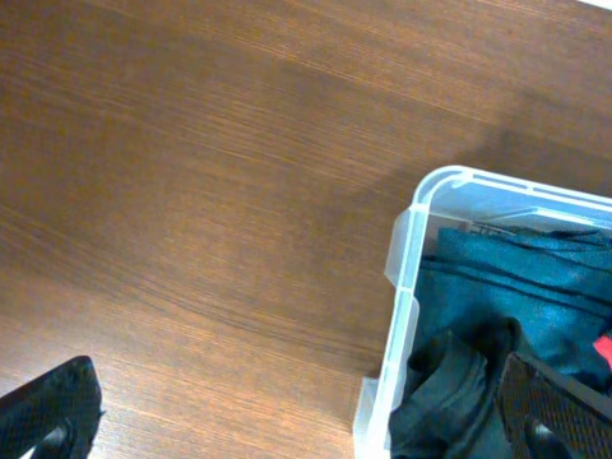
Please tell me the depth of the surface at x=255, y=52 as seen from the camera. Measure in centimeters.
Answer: It's about 41.7 cm away.
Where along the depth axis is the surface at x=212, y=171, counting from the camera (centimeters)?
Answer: About 41.3 cm from the camera.
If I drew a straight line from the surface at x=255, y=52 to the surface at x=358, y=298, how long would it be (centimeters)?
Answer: They're about 26.8 cm apart.
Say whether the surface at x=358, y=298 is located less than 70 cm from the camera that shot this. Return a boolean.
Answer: true
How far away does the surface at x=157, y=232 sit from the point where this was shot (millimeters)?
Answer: Around 410 mm.
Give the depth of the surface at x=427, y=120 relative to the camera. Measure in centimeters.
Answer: It's about 41.7 cm away.
